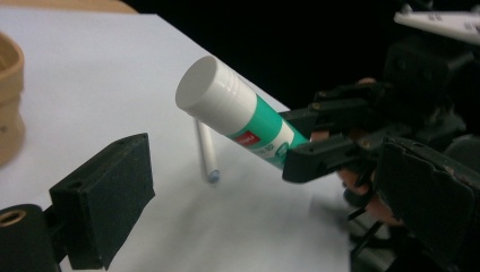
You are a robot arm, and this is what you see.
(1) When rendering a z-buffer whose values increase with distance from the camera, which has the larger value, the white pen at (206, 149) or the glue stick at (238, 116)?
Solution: the white pen
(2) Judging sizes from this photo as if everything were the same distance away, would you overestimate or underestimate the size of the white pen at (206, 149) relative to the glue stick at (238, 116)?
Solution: underestimate
